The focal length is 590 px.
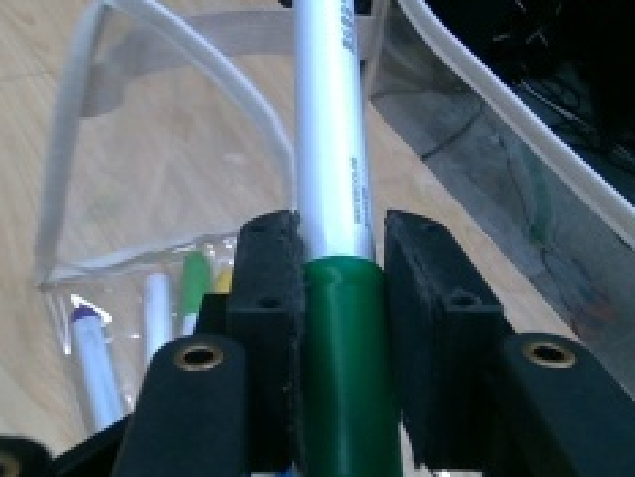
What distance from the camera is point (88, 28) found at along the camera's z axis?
20.4cm

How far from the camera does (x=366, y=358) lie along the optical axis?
9.1 cm

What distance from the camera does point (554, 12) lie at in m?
1.80

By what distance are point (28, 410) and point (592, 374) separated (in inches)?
11.77

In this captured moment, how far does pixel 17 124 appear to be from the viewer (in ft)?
1.33

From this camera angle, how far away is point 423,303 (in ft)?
0.27

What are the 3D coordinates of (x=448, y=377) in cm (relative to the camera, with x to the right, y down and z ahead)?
(1.7, 1.8, 7.8)

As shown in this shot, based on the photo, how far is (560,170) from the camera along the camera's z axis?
20.6 cm

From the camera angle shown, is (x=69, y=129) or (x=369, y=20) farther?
(x=369, y=20)

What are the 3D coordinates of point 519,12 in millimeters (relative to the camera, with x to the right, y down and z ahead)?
(589, -662, 1734)

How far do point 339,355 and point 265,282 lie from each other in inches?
0.66

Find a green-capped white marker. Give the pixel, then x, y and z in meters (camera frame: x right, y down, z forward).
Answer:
[336, 230], at (0.004, -0.002, 0.113)

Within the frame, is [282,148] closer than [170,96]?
Yes

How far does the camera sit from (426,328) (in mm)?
80

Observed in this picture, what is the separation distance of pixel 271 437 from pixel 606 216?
0.521 feet

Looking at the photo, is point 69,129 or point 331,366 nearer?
point 331,366

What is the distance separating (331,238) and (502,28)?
1.81 metres

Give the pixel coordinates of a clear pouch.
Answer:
[587,246]

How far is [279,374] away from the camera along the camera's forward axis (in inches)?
3.07
